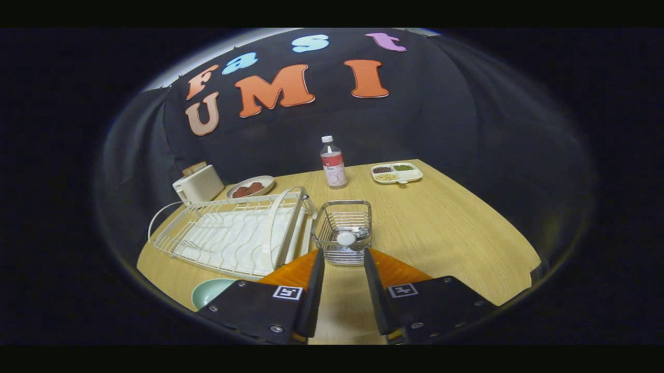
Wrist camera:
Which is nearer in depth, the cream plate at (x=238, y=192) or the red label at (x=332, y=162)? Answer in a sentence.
The red label is nearer.
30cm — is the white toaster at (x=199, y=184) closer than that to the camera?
No
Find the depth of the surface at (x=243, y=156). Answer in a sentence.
I'd say 67.2cm.
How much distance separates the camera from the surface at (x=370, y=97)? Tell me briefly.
Close to 55.2cm.
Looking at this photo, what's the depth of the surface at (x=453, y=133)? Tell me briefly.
59.0cm, roughly.
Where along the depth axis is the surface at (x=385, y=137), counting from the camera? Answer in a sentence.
It's 62.9cm away.
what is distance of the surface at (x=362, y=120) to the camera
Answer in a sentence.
The camera is 59.9cm from the surface at (x=362, y=120).
